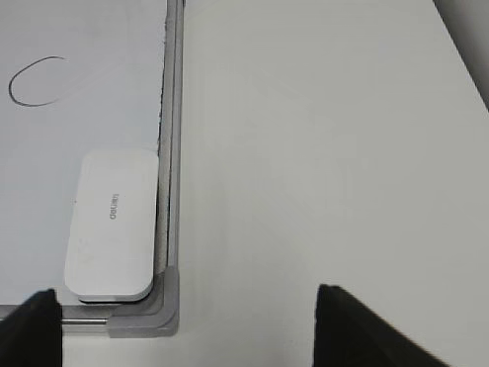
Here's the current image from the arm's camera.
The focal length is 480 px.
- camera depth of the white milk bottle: white milk bottle not visible
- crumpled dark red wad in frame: no
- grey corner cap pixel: (x=160, y=308)
